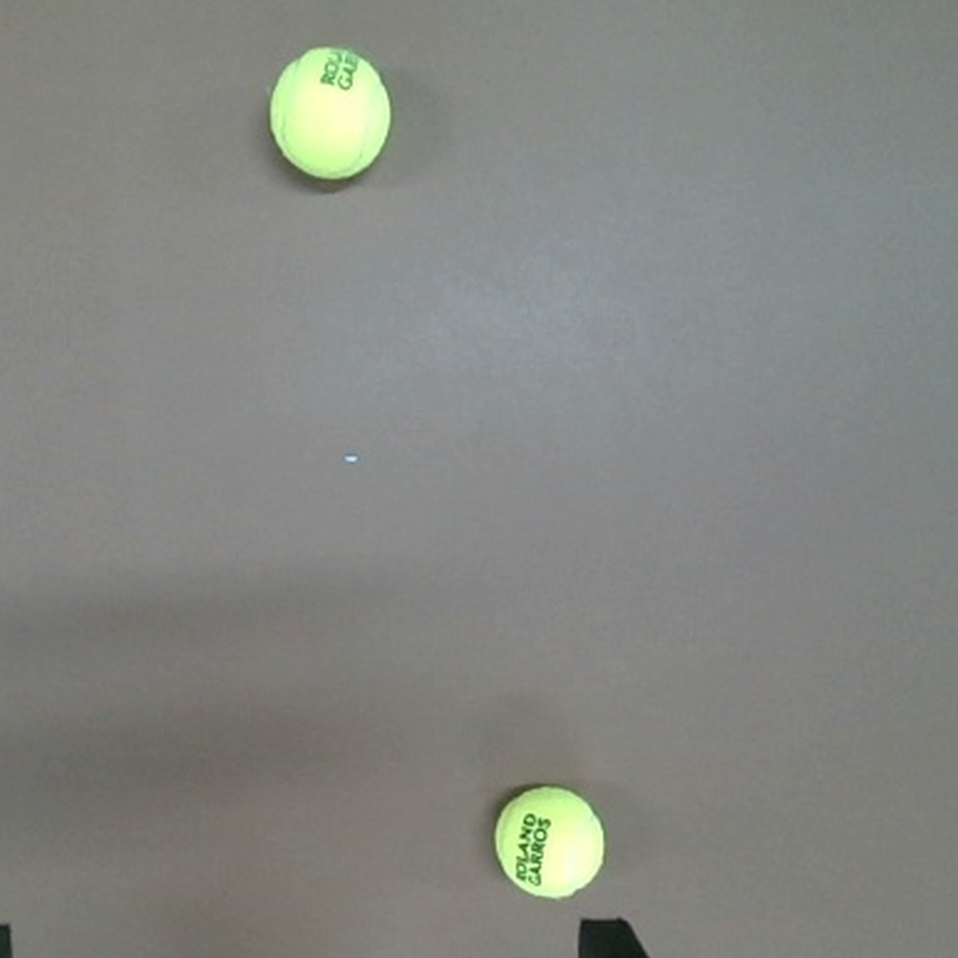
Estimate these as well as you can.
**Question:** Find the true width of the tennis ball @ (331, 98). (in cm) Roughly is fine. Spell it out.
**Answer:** Seven centimetres.

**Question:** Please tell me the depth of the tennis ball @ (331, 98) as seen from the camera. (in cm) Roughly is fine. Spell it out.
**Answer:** Fifty-three centimetres.

